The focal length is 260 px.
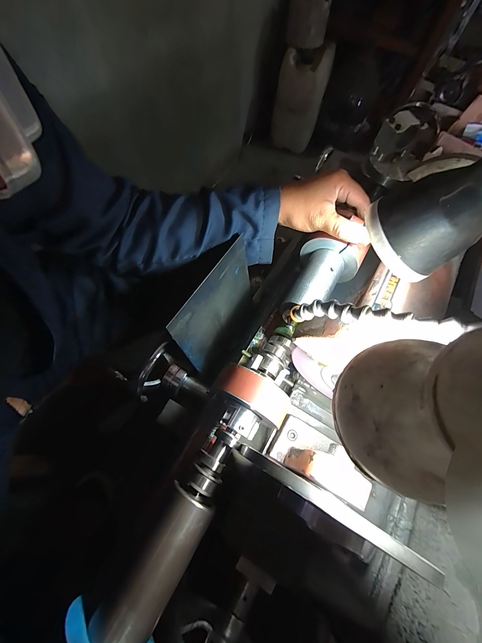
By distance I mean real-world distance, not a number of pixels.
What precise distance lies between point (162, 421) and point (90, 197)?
0.957 ft

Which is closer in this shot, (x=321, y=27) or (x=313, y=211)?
(x=313, y=211)

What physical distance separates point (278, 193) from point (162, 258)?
0.575ft

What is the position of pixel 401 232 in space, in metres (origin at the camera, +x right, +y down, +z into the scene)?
(0.130, -0.072, 0.212)

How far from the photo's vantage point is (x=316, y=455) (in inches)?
9.98

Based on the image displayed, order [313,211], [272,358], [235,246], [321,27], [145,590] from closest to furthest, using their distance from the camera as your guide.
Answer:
[145,590], [272,358], [313,211], [235,246], [321,27]

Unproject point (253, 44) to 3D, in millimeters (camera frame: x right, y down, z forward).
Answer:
(59, -1359, 1288)

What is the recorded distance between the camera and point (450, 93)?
5.000 feet

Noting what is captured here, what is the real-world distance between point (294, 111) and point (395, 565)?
1731 mm

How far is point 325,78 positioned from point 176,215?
50.49 inches

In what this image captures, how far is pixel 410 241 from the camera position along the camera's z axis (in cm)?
20.9

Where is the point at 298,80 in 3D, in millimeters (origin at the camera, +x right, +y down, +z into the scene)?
(265, -1116, 1217)

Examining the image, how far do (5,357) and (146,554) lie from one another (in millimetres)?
268

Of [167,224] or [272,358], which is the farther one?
[167,224]

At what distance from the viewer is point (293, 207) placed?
0.331 m

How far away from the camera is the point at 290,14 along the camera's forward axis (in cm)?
119.7

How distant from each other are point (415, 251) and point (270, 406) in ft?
0.593

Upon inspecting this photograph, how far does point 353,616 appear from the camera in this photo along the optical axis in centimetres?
35.7

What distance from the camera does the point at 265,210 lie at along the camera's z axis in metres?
0.338

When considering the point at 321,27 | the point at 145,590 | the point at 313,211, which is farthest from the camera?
the point at 321,27

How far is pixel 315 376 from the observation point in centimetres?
34.5

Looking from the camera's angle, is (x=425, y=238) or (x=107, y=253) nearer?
(x=425, y=238)

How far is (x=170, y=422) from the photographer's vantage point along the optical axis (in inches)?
14.35
